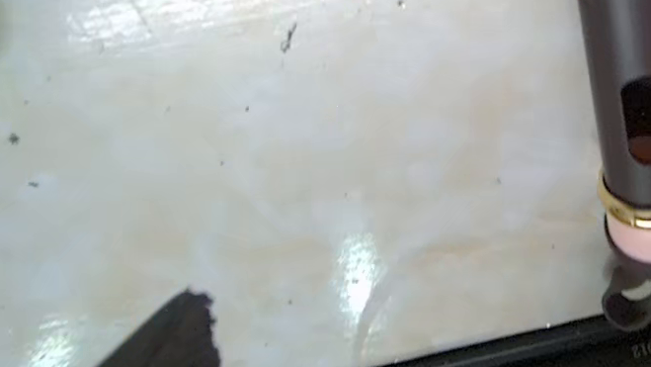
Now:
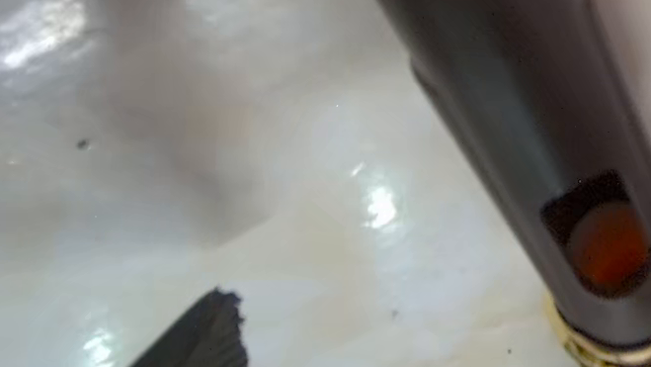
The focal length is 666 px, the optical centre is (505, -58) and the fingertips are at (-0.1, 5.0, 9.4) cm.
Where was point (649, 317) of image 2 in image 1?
out of view
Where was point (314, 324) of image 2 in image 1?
[454, 167]
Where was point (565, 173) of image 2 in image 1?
[640, 67]
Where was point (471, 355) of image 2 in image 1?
[529, 239]
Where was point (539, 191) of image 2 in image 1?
[624, 75]
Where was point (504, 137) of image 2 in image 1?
[616, 40]
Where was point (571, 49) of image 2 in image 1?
out of view
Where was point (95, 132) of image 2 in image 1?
out of view
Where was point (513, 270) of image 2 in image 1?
[573, 176]
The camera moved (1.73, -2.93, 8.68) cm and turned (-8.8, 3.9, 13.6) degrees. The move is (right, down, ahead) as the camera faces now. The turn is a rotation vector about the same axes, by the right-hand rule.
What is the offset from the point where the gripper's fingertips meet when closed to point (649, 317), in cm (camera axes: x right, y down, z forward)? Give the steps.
Match in image 1: out of view, so can't triangulate
Estimated depth ≈ 10.0 cm
Right of the camera ≈ 2.2 cm
Down from the camera ≈ 5.3 cm
Offset = (right, down, depth) − fingertips = (2.2, 5.3, 10.0) − (-0.1, 5.0, 9.4) = (2.3, 0.3, 0.6) cm
Between the fingers? maybe
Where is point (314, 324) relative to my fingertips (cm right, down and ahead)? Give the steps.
Match in image 1: (454, 167)
Lens distortion: small
With the camera's turn undone = (454, 167) rotated by (8.8, -3.9, -13.6) degrees = (452, 70)
Parallax in y = 70 − 324 = -254 px
Pixels from centre = 70 − (-58) = 128 px
Depth = (focal length × move down − pixels from centre × move ahead) ÷ parallax = (666 × (-2.93) − 128 × 8.68) ÷ (-254) = (-1951.38 − 1111.04) ÷ (-254) = -3062.42 ÷ (-254) = 12.1 cm
Right of the camera ≈ -3.5 cm
Down from the camera ≈ 6.6 cm
Offset = (right, down, depth) − fingertips = (-3.5, 6.6, 12.1) − (-0.1, 5.0, 9.4) = (-3.4, 1.6, 2.7) cm
Between the fingers? no
